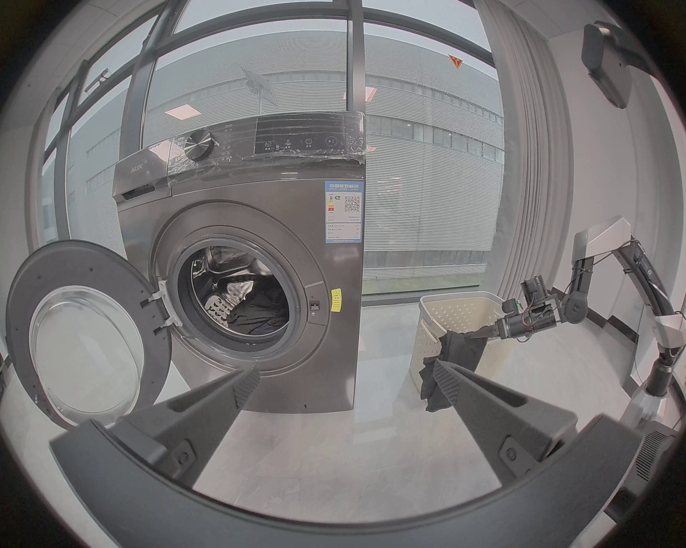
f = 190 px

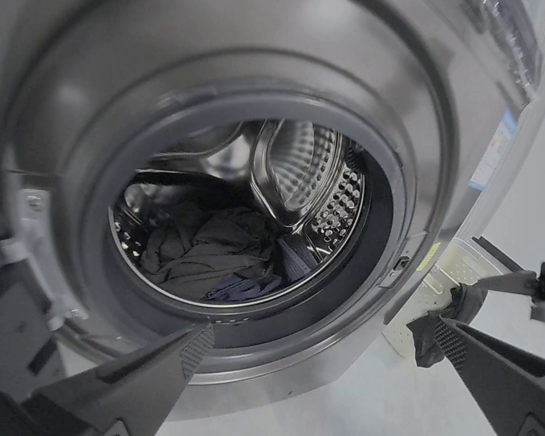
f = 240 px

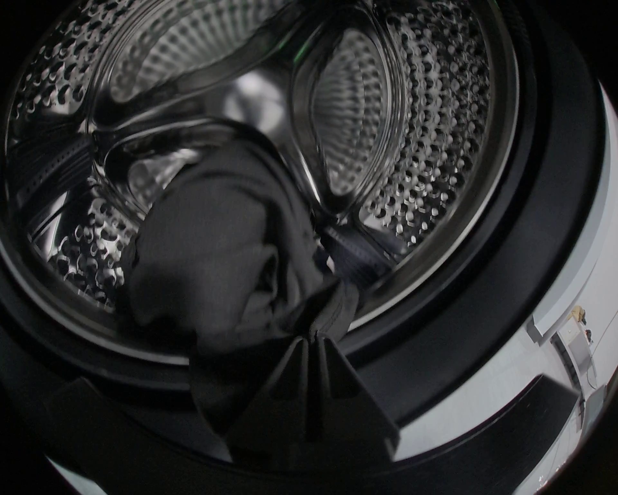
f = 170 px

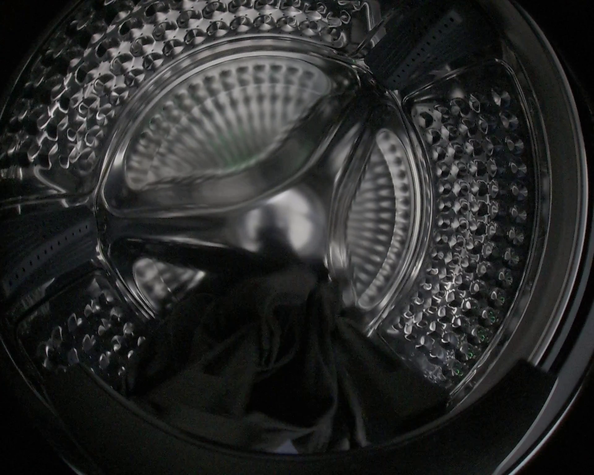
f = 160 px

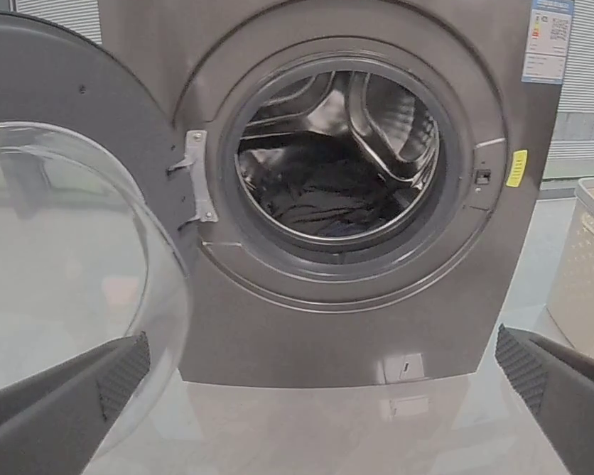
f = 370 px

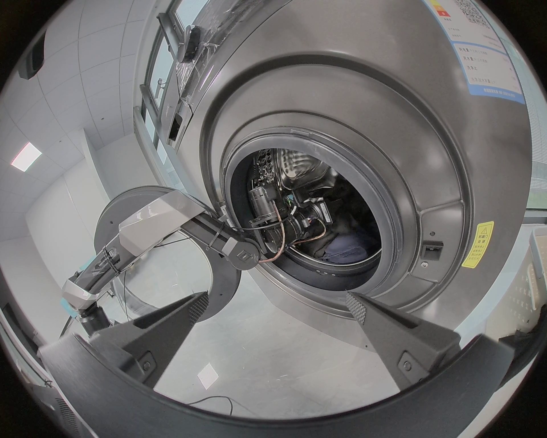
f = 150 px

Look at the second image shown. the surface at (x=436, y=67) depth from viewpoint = 0.134 meters
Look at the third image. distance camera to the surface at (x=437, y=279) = 0.104 meters
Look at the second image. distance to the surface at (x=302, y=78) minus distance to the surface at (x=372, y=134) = -0.031 meters
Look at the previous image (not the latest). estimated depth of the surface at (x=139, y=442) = 0.629 meters
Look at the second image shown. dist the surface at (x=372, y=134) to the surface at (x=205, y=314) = 0.302 meters
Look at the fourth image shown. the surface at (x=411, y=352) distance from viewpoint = 0.181 meters
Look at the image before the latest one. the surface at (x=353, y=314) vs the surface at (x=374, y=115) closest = The surface at (x=353, y=314)
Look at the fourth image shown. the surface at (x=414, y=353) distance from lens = 0.175 meters
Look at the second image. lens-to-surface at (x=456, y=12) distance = 0.103 meters
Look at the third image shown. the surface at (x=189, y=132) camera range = 0.163 meters
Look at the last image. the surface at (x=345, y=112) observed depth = 0.098 meters
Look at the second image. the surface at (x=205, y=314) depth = 0.317 meters
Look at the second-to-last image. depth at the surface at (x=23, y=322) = 0.299 meters
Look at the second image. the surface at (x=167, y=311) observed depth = 0.285 meters
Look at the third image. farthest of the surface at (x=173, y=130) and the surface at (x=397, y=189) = The surface at (x=397, y=189)
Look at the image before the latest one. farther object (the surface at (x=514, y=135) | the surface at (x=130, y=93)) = The surface at (x=514, y=135)
